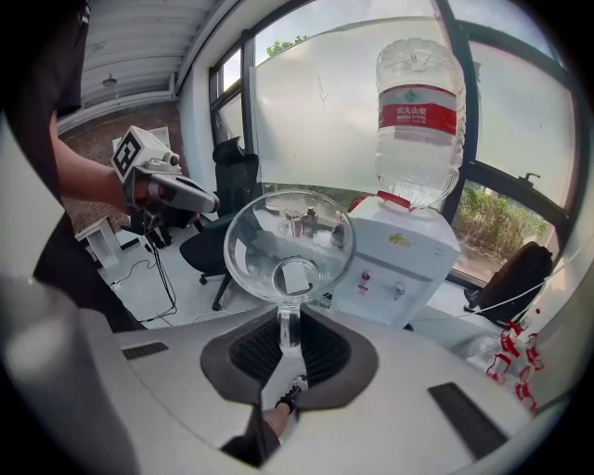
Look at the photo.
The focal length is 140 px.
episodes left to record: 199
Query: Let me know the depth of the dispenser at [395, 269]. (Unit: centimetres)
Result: 34.8
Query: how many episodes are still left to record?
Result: There are 199 episodes left to record.
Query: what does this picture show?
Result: A fisheye view of a room with a clear round bowl-like item held up close, a bottled-water cooler by the windows, a black chair and a person's arm holding a device with a square marker on it.
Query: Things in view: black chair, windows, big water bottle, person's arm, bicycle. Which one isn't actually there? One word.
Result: Bicycle
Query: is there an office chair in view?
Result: Yes, a black one.
